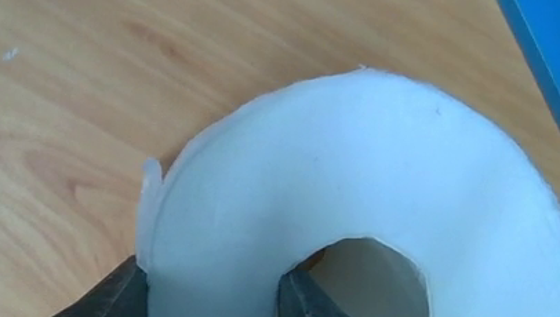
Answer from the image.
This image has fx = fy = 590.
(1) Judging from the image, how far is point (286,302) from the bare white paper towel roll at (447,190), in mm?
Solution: My estimate is 47 millimetres.
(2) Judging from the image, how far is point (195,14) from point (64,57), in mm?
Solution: My estimate is 55 millimetres.
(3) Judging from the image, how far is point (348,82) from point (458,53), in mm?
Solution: My estimate is 146 millimetres.
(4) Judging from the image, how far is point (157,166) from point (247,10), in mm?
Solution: My estimate is 73 millimetres.
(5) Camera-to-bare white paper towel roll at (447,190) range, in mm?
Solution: It's about 138 millimetres away.
